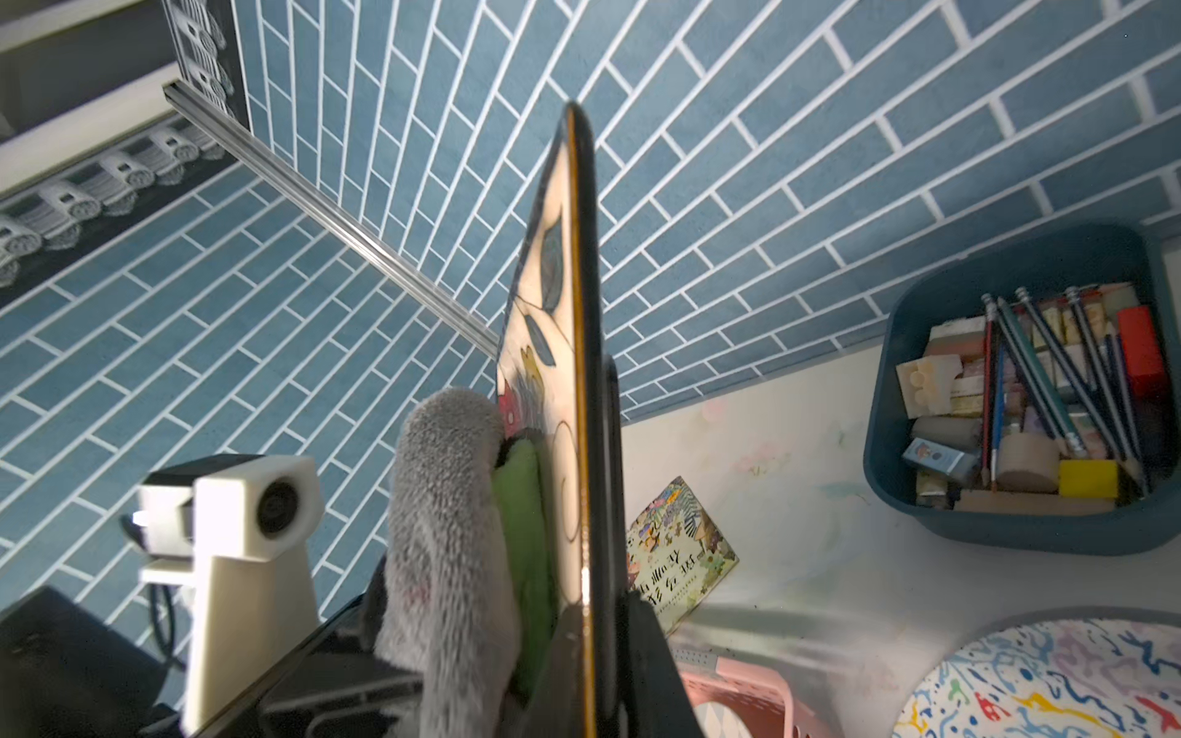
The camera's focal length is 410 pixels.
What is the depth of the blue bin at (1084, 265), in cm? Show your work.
True span ≈ 24.4 cm
Edge pixels: (1022, 240), (1022, 548)
Span in the image = 548 - 240 = 308 px
Distance = focal length × true span / span in the image = 410 × 24.4 / 308 = 32.5 cm
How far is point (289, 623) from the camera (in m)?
0.163
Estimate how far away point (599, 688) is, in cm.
6.7
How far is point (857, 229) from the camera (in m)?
0.435
